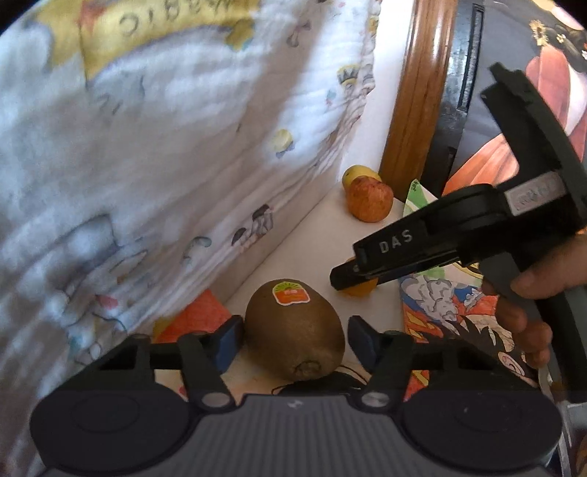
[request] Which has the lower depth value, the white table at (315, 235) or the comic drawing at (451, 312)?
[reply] comic drawing
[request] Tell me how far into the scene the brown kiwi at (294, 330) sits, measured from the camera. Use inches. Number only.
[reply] 4.8
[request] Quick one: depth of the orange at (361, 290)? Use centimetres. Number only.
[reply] 20.9
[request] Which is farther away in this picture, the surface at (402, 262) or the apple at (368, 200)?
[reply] apple at (368, 200)
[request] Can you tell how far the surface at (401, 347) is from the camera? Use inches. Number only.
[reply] 3.4
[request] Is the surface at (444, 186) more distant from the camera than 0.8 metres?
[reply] no
